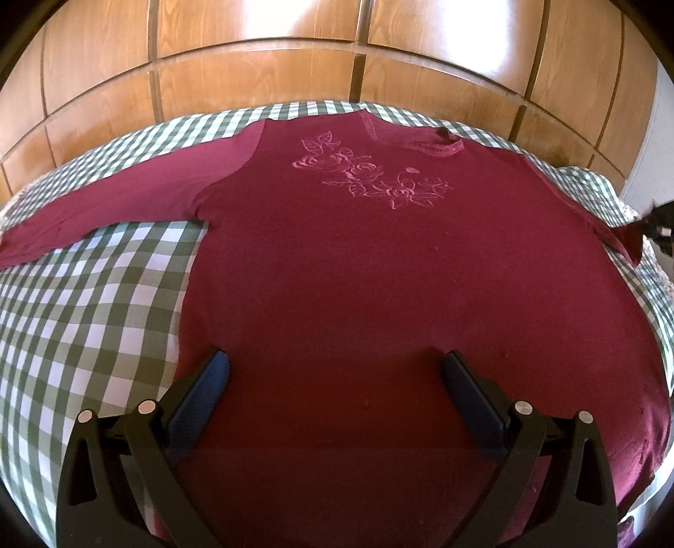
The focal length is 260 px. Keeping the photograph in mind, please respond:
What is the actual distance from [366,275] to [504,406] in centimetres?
8.8

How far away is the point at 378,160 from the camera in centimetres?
20.9

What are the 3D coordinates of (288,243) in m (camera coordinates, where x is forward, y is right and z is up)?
(0.140, -0.026, 0.021)

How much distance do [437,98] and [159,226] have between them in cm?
53.3

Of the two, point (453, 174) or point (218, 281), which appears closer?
point (218, 281)

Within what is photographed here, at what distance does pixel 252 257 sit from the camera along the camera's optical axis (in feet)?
0.43

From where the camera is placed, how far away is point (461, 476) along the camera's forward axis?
0.07 meters

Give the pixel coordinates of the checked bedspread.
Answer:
[84,316]

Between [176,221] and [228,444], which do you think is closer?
[228,444]

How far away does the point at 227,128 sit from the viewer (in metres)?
0.30

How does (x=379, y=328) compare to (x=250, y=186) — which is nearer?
(x=379, y=328)

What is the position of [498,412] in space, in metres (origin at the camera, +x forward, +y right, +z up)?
(0.060, 0.050, -0.040)

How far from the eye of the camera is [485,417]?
0.214ft

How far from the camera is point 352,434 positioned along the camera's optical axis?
0.272ft

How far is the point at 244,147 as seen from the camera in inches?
8.48

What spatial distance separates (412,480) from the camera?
0.227 feet

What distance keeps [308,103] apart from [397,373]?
46.9cm

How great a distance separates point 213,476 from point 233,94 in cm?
55.2
